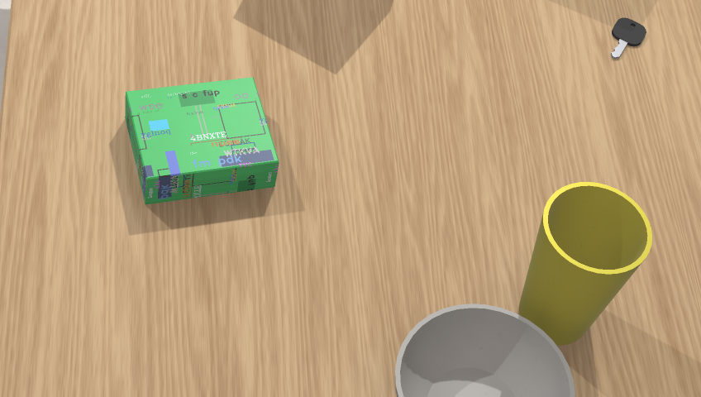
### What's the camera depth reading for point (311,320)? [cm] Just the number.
86.1

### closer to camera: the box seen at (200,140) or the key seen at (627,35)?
box

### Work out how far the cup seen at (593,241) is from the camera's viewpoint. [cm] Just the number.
86.3

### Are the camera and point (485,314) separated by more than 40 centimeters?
yes

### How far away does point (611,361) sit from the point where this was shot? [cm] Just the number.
87.5

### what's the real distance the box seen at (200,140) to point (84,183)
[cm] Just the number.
8.1

